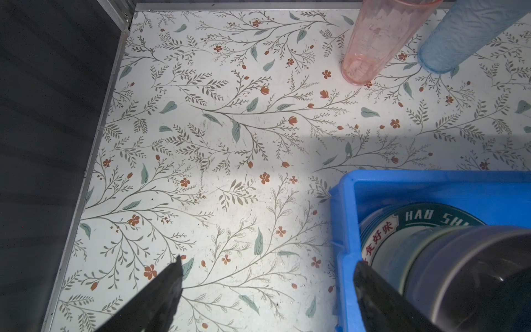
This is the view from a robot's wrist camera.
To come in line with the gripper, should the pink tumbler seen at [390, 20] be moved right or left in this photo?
left
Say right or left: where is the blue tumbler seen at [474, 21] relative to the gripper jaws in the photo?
right
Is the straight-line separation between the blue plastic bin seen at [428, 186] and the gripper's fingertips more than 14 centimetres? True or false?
true
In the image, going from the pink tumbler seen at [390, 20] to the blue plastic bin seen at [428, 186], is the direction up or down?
down
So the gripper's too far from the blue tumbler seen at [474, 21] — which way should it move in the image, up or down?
up
